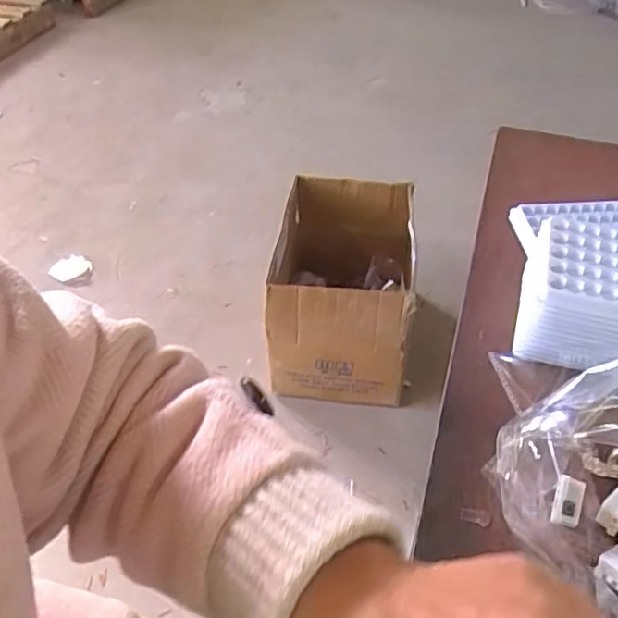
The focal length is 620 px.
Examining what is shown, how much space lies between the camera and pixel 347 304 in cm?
110.4

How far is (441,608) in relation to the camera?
0.22m

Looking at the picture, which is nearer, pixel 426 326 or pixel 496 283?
pixel 496 283

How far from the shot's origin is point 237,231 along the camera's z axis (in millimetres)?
1642

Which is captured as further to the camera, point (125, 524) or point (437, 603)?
point (125, 524)

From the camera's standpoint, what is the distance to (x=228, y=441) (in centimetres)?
29.8

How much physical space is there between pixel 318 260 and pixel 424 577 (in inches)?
50.73

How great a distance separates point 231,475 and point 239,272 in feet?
4.32

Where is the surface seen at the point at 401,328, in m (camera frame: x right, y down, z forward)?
(0.164, 0.035, 1.081)

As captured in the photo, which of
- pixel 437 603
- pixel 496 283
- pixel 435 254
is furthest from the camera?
pixel 435 254

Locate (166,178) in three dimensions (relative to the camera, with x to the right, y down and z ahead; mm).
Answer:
(-439, -408, 1939)

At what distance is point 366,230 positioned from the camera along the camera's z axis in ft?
4.62

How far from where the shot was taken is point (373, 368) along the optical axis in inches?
46.95

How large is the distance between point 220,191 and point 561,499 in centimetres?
161.3

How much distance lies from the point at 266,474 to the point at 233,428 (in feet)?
0.12

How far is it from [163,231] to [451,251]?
33.46 inches

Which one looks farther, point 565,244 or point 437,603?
point 565,244

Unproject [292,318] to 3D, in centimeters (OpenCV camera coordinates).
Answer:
(-2.9, 1.7, 115.6)

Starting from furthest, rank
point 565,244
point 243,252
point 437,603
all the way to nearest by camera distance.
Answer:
1. point 243,252
2. point 565,244
3. point 437,603

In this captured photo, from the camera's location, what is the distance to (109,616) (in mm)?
456

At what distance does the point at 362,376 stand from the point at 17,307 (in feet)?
3.16

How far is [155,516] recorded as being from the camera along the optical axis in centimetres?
29.4

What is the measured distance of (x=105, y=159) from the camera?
2.01 metres
